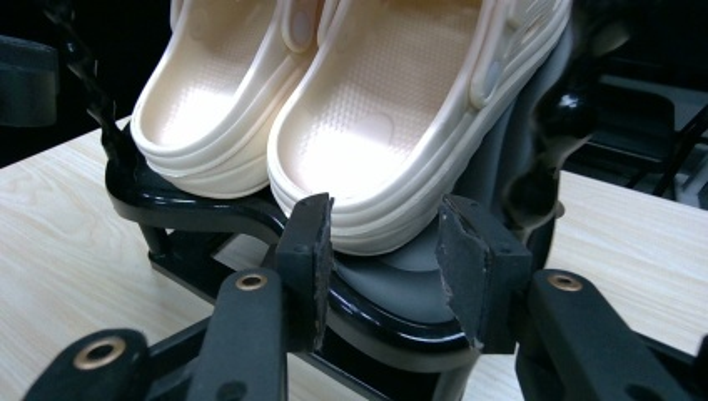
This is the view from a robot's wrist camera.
### Give me the depth of the clogs seen at (351,109). Roughly is fine.
~19 centimeters

### Is the camera more than 3.9 centimeters away from the post seen at (553,141)? (yes/no)
yes

### Distance of the spot at (224,152) from the lens? Roughly is fine.
~18 centimeters

